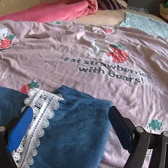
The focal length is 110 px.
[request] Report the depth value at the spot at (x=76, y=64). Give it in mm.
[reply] 296
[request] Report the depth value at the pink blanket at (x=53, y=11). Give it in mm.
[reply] 634
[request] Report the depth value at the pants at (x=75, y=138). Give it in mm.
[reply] 155
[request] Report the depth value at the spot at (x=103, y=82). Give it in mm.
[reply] 249
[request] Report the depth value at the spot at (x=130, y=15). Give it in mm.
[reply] 856
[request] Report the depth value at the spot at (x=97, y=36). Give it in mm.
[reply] 405
